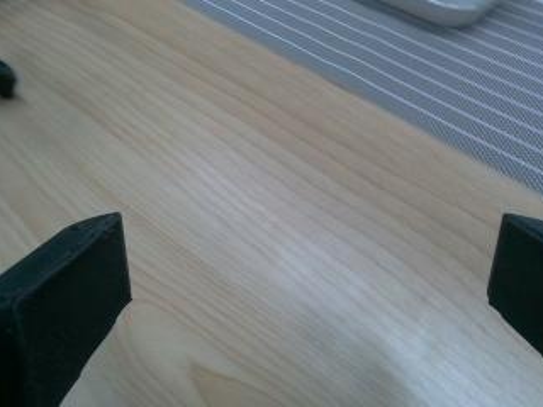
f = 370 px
The camera is separated from pixel x=94, y=389 by 14.9 cm.
When pixel x=21, y=63 and pixel x=448, y=85 are compared by distance to the camera, the closer is pixel x=448, y=85.
As for pixel x=218, y=340 and pixel x=362, y=82, the farther away is pixel x=362, y=82.
From the lens, pixel x=479, y=133 is about 20.1 cm away.
Relative to the camera, pixel x=138, y=66 sits at a depth of 24.6 cm.
The 3D distance between pixel x=479, y=133 and pixel x=362, y=82 comes to 7.3 cm.
